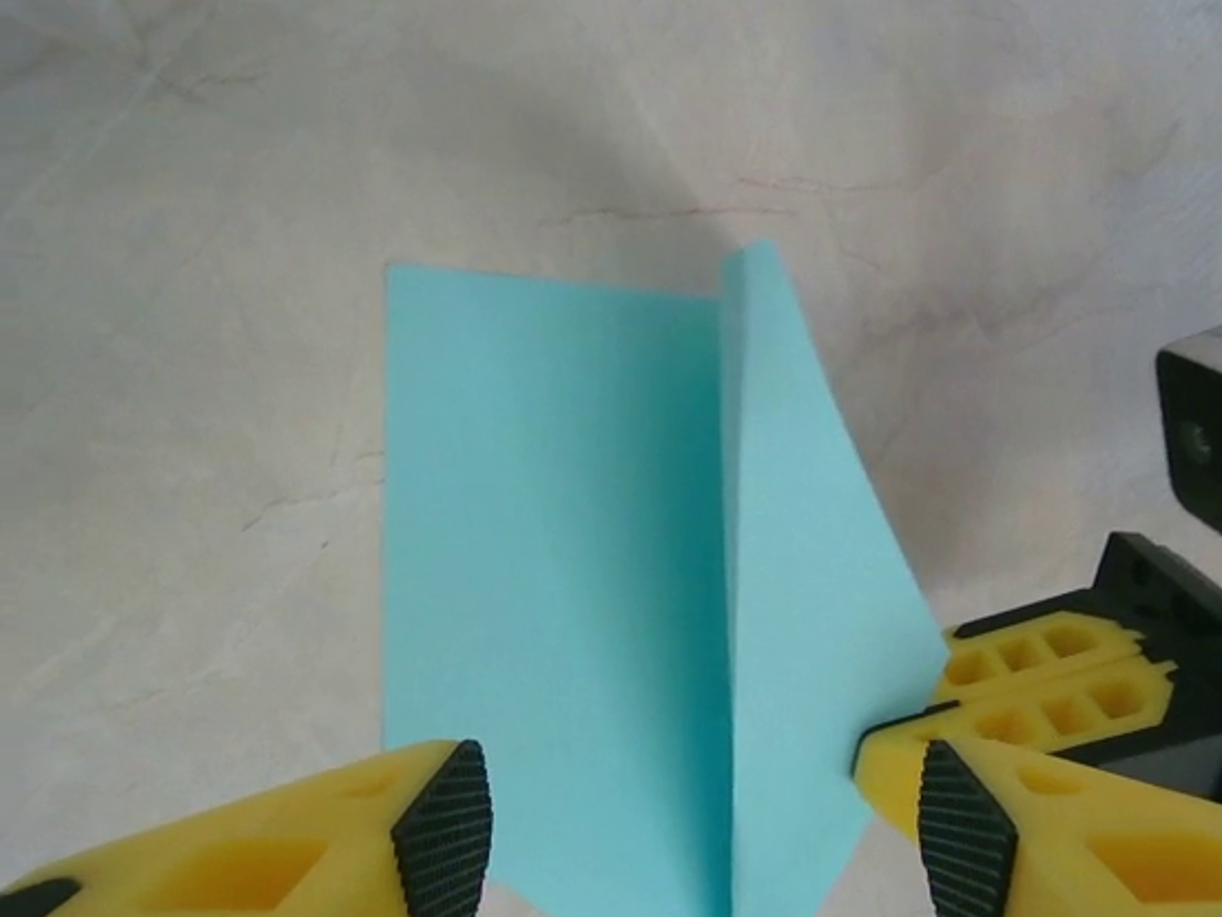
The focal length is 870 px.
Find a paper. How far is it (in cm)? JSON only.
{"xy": [651, 594], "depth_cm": 19.5}
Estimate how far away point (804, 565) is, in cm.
15.7
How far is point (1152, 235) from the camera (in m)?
0.37
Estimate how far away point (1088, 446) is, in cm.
34.9
